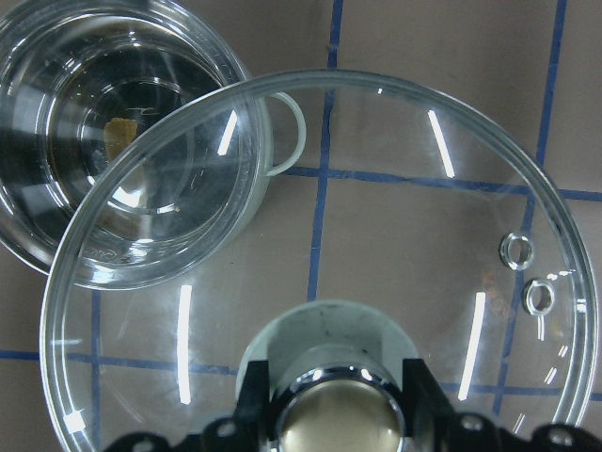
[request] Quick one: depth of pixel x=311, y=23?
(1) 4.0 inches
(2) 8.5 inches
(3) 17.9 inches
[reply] (3)
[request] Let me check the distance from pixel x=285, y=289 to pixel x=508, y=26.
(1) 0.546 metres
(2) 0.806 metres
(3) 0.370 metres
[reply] (3)
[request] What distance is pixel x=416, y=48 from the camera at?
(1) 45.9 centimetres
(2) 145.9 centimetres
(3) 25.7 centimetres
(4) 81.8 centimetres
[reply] (1)
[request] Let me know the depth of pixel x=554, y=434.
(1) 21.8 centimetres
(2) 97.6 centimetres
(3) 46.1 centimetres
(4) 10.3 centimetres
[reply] (4)
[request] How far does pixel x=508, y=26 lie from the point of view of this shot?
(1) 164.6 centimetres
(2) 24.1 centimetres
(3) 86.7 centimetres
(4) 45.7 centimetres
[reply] (4)
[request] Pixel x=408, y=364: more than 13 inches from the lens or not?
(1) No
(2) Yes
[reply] (1)
